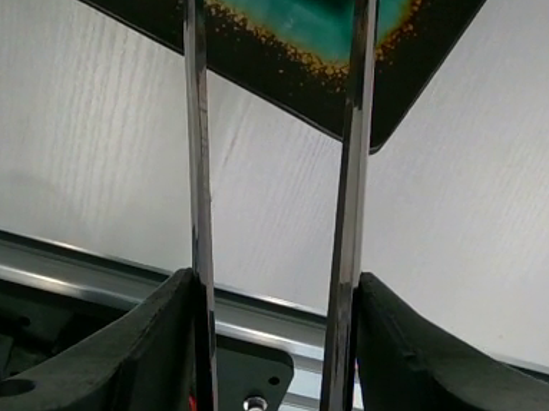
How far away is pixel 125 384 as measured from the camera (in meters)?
0.078

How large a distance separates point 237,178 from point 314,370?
0.130m

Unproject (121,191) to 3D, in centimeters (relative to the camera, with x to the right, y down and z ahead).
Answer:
(-7.5, -0.7, 27.5)

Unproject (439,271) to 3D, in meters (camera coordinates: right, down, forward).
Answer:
(0.089, 0.036, 0.301)

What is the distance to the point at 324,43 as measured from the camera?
0.233 meters

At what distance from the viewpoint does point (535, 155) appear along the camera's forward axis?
10.69 inches

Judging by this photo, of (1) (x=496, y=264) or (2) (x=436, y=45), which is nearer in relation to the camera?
(2) (x=436, y=45)

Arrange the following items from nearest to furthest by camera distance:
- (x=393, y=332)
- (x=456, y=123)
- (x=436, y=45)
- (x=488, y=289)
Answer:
(x=393, y=332)
(x=436, y=45)
(x=456, y=123)
(x=488, y=289)

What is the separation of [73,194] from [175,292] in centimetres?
17.4

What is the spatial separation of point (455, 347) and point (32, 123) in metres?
0.228

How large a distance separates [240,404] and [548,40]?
0.839 ft

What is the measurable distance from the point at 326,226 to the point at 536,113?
0.377 feet

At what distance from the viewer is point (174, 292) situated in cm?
12.1

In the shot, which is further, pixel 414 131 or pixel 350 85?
pixel 414 131

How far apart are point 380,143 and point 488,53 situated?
0.211 feet

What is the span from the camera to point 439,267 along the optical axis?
299 millimetres

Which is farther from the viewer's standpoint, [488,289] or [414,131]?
[488,289]

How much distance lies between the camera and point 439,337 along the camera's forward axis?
3.77 inches

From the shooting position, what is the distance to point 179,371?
0.118 metres

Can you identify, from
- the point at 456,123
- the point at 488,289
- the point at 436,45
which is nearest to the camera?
the point at 436,45

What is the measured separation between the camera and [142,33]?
0.221 meters

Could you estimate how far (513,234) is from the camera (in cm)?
29.1

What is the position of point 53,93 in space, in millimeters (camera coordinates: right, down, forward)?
(-99, -50, 253)
